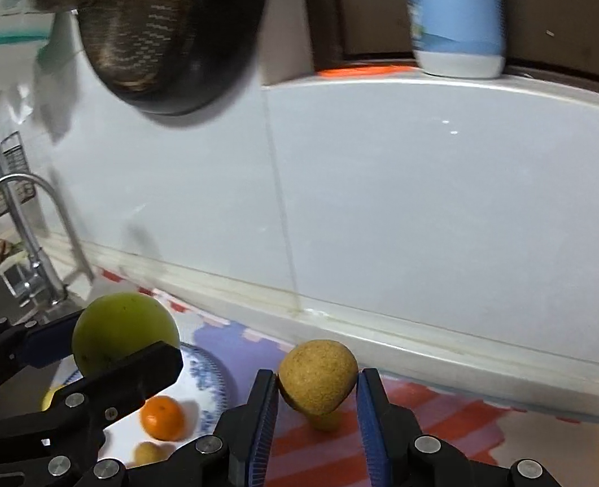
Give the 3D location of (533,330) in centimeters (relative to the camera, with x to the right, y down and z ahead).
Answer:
(17.5, 6.1, 21.2)

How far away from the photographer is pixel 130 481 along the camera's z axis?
61 mm

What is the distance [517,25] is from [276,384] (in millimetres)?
275

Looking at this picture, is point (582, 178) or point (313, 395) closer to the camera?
point (313, 395)

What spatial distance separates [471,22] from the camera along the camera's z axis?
0.16 metres

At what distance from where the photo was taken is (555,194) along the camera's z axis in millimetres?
167

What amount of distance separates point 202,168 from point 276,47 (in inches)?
5.11

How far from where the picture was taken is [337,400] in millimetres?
110

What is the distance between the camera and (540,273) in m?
0.19

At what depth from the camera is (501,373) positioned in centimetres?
22.7

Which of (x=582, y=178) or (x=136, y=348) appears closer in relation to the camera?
(x=136, y=348)

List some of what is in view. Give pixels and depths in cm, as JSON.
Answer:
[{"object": "small tan fruit", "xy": [318, 377], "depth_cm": 10.9}, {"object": "green fruit", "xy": [122, 330], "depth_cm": 12.2}, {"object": "small orange fruit", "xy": [164, 417], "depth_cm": 24.6}, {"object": "blue-patterned plate", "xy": [217, 377], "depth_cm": 30.6}, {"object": "striped mat", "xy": [462, 429], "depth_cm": 22.8}]

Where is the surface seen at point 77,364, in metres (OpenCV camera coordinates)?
(-0.094, 0.047, 0.118)

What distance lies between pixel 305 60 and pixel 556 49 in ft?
0.66

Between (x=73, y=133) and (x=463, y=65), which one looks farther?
(x=73, y=133)

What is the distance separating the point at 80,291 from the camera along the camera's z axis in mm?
529

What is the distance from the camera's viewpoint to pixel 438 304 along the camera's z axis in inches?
9.83

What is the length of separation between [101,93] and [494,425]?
52.1 cm
